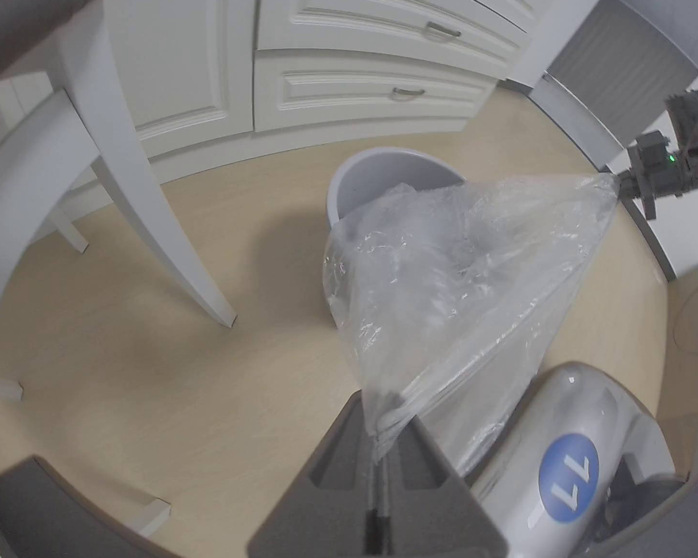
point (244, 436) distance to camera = 33.4 centimeters.
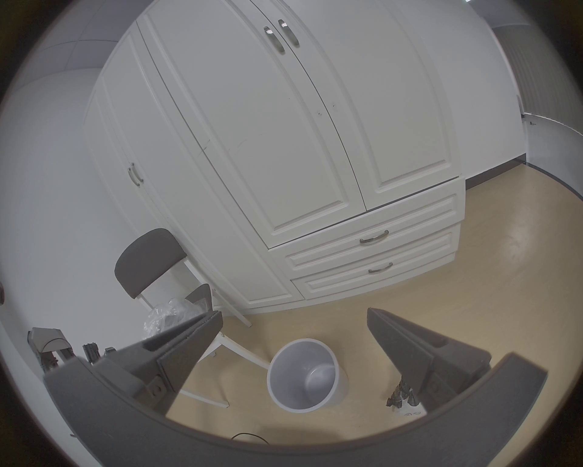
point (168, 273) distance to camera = 87.3 centimeters.
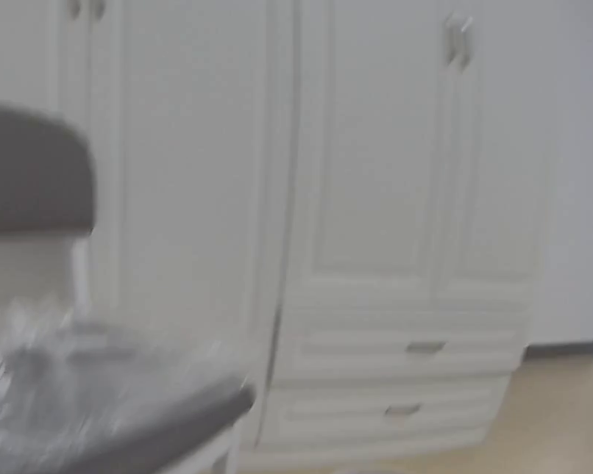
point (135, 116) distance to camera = 66.9 centimeters.
